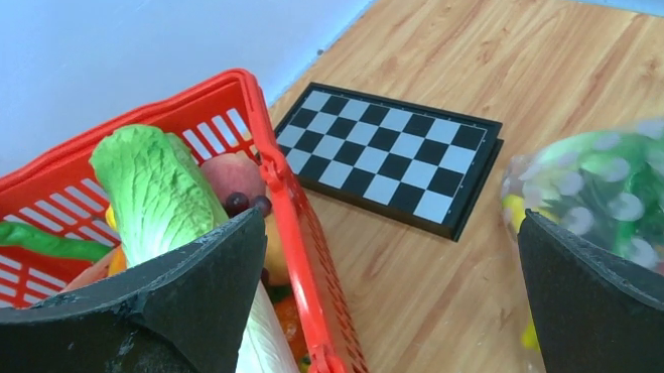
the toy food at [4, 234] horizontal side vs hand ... left
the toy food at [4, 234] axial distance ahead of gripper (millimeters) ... 124
